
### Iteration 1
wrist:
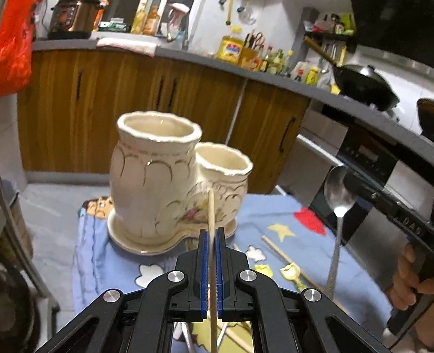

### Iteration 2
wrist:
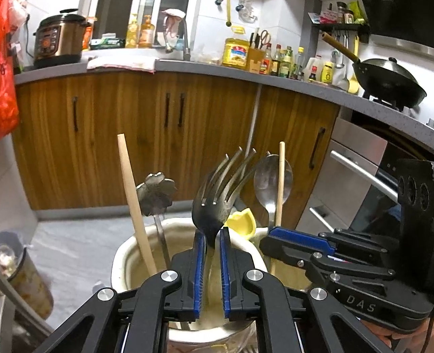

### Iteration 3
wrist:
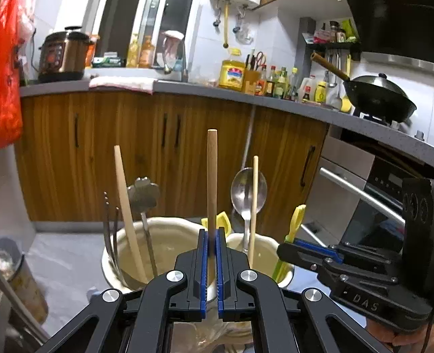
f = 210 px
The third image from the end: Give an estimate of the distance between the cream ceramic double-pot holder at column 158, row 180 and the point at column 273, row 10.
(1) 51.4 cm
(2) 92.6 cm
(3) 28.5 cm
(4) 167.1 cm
4
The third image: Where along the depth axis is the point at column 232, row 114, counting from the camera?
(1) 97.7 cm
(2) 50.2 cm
1
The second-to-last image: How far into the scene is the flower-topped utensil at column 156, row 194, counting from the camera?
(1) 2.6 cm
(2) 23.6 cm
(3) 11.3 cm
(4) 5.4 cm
3
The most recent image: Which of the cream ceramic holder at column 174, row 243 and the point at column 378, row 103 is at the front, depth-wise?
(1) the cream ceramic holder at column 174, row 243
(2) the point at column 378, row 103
1
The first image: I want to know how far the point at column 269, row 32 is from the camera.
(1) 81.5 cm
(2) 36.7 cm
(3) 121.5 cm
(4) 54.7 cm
3
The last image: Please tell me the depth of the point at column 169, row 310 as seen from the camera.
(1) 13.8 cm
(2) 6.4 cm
2
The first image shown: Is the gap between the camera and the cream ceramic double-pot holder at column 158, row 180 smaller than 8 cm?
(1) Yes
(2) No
2
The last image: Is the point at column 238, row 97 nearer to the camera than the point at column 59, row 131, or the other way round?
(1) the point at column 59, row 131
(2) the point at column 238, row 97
1
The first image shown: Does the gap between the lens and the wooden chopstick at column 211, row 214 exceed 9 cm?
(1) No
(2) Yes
2
